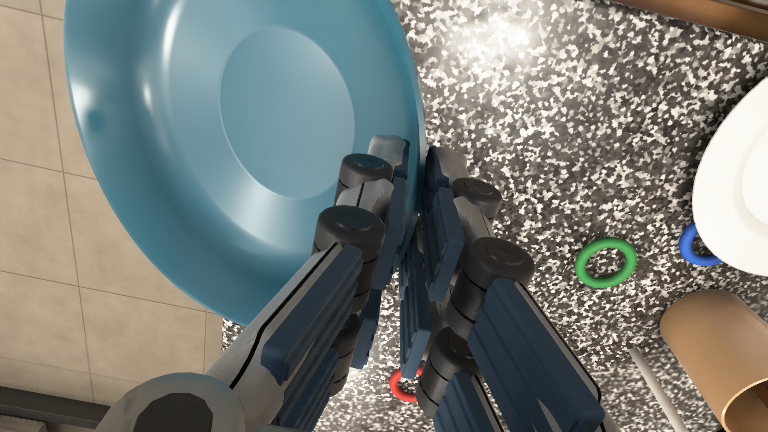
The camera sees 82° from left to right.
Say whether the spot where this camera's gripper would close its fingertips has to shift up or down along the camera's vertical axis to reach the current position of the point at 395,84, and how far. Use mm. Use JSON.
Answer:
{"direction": "up", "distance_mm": 54}

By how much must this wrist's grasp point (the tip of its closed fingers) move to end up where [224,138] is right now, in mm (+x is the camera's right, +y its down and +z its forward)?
(-90, -44, 83)

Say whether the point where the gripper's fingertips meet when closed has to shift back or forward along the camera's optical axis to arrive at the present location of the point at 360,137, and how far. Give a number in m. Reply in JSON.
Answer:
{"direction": "forward", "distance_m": 0.044}

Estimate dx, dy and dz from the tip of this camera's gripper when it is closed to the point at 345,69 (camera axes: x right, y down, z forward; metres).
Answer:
(-0.023, -0.065, 0.037)

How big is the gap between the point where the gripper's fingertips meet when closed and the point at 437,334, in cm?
4.6

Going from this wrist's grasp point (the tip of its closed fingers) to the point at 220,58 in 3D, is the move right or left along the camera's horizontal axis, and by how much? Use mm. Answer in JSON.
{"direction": "left", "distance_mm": 85}

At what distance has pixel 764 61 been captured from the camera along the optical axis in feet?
1.32

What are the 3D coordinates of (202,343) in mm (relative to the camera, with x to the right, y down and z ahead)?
(-762, 535, 1862)

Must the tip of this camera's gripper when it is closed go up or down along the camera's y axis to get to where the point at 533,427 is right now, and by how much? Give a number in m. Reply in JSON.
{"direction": "down", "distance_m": 0.032}

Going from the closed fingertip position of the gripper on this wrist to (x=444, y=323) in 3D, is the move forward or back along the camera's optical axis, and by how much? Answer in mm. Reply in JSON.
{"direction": "back", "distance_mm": 29}

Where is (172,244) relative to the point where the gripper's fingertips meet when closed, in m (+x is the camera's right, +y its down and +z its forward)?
(-0.116, 0.011, 0.081)

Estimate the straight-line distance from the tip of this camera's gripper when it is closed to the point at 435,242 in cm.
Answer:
3.7

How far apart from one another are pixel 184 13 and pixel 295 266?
0.13 meters

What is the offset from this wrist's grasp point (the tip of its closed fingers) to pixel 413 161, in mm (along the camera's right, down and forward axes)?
(5, -24, 20)

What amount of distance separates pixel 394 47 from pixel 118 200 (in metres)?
0.16

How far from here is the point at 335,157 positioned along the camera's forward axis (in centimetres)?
20.4

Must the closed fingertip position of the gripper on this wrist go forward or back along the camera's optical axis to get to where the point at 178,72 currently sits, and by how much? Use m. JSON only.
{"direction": "forward", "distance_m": 0.073}

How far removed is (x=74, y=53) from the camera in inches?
7.85

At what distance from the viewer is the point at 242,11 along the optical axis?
0.20 metres
